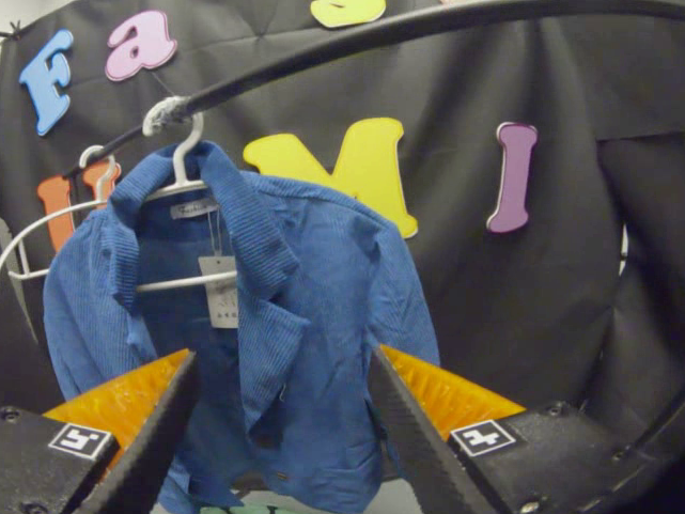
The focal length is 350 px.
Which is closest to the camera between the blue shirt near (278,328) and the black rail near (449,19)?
The black rail.
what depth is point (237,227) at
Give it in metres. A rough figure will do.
0.24 m.
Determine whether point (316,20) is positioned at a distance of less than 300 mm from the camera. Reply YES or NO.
NO.
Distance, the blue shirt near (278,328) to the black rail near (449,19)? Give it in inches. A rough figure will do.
10 in.
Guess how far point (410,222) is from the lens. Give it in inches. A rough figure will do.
29 in.
